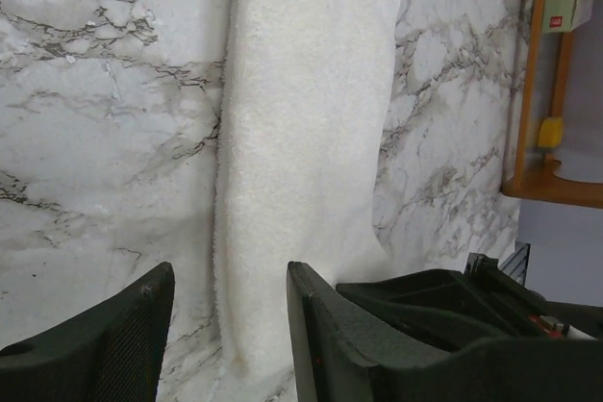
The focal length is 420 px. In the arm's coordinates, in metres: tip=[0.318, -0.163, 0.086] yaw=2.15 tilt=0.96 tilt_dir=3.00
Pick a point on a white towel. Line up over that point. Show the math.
White towel: pixel (310, 55)
Going straight down, the gripper lands at: (127, 233)
Error right in the image ≈ 0.106 m
Error up in the image ≈ 0.091 m
Image right, in the arm's axes = (cos(yaw), sin(yaw)) = (cos(2.15), sin(2.15)) = (-0.547, 0.837)
Image up, in the arm's axes = (-sin(yaw), cos(yaw)) = (-0.837, -0.547)
Move = error right × image right + error up × image up = 0.106 × (-0.547, 0.837) + 0.091 × (-0.837, -0.547) = (-0.134, 0.039) m
New position = tip + move = (0.318, -0.163) + (-0.134, 0.039) = (0.184, -0.124) m
Distance to move = √((-0.134)² + 0.039²) = 0.140 m
Lined up to begin with (within 0.02 m)? 0.140 ≥ 0.02, so no
